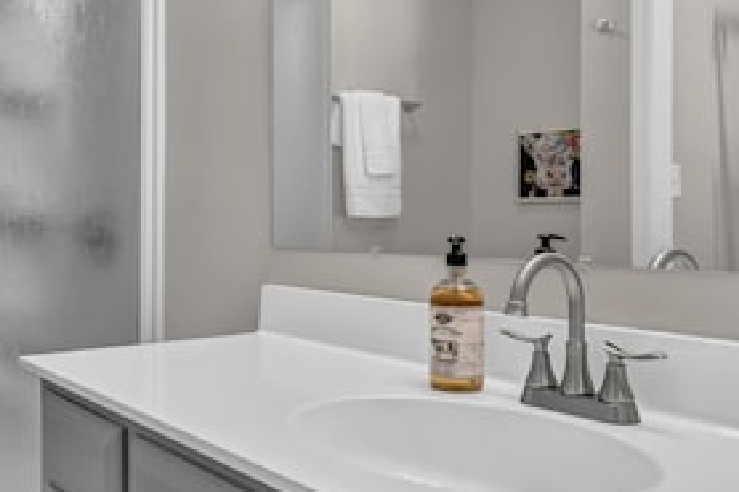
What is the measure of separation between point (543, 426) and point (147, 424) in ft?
1.62

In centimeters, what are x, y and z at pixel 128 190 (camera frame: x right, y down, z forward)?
(-61, -14, 209)

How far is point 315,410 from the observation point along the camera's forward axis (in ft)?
3.79

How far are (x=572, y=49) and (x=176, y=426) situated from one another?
82 centimetres

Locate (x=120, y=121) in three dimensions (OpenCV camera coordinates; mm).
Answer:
(-626, -316, 2065)

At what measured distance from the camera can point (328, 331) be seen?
64.1 inches

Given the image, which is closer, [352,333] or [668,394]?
[668,394]

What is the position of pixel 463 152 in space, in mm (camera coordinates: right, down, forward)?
(149, -159, 1509)

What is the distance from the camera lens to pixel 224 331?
1.96 meters

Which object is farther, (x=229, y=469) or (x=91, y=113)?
(x=91, y=113)

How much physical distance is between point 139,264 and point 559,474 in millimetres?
1323

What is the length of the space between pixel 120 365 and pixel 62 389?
11 cm

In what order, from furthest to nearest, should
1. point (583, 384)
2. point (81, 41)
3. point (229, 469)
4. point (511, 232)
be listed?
point (81, 41) → point (511, 232) → point (583, 384) → point (229, 469)

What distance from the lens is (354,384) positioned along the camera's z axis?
1.31 m

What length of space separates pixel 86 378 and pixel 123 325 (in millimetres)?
897

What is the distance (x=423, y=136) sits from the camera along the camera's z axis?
61.5 inches

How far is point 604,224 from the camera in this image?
1311 mm

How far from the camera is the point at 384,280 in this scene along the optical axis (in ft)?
5.30

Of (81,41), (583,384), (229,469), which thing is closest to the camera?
(229,469)

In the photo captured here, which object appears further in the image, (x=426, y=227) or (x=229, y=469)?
(x=426, y=227)

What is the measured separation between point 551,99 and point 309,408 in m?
0.60

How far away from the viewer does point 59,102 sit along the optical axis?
1934 mm

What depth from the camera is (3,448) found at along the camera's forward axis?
1.89 m
